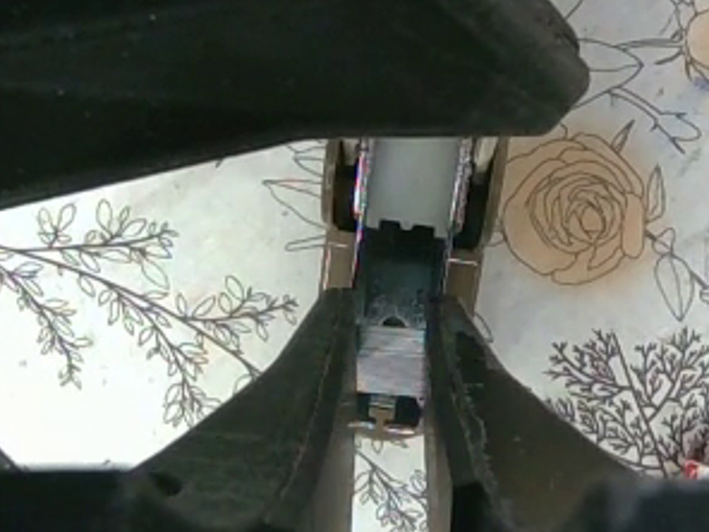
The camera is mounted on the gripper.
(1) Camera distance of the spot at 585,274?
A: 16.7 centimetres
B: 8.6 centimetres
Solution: A
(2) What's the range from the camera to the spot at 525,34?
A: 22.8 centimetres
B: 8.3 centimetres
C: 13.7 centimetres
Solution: B
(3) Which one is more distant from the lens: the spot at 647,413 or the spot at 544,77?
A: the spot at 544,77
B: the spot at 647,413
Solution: B
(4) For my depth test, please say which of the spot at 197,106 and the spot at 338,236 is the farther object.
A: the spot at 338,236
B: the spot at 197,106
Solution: A
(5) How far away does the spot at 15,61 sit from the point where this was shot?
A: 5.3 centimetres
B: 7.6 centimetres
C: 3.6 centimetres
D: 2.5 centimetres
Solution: B
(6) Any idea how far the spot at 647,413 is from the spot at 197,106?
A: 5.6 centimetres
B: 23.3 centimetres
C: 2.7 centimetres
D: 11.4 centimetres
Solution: D
